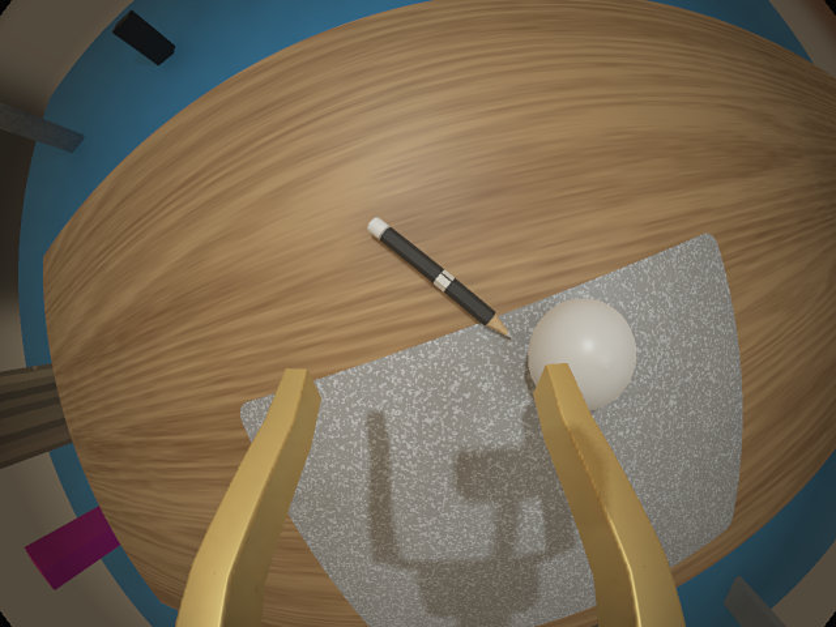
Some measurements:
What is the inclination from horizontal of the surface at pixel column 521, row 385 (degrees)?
0°
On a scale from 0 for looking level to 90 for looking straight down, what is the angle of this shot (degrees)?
84°
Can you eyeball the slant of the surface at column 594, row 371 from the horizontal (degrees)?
11°
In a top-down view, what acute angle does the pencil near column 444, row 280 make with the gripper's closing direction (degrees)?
41°
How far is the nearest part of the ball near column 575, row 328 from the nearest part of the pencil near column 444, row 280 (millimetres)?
12 millimetres
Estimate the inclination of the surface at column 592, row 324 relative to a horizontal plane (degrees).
39°
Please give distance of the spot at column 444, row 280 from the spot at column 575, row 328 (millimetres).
73 millimetres
